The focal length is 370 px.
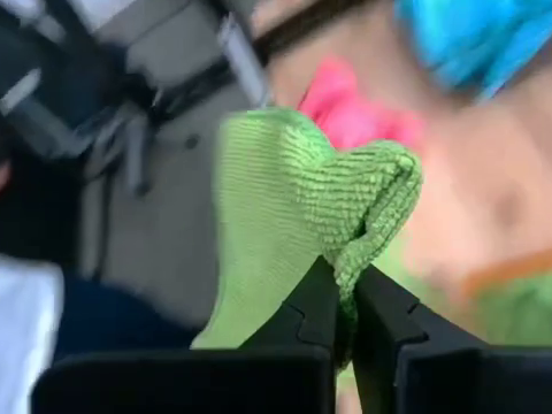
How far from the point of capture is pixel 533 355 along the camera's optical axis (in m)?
0.033

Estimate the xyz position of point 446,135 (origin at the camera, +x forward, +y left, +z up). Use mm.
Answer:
(475, -226, 95)

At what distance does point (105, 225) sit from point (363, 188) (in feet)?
8.090

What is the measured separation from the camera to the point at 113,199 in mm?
2394

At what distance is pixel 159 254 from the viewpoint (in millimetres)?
1961

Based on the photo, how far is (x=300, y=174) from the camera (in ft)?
0.398

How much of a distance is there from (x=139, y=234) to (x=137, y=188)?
27.2cm

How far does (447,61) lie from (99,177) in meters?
2.543

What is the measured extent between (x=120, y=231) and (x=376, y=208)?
7.613 ft

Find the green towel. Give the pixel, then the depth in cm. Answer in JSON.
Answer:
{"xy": [362, 235], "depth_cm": 9.5}

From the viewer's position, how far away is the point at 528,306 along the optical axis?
0.293m

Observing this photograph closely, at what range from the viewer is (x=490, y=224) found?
0.402 meters

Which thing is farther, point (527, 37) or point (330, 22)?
point (330, 22)

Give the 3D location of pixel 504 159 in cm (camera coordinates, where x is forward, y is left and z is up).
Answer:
(42.3, -27.4, 5.7)

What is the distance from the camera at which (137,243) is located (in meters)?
2.095

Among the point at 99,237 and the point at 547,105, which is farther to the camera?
the point at 99,237

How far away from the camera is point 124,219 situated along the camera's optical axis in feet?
7.373

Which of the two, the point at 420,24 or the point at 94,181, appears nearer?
the point at 420,24
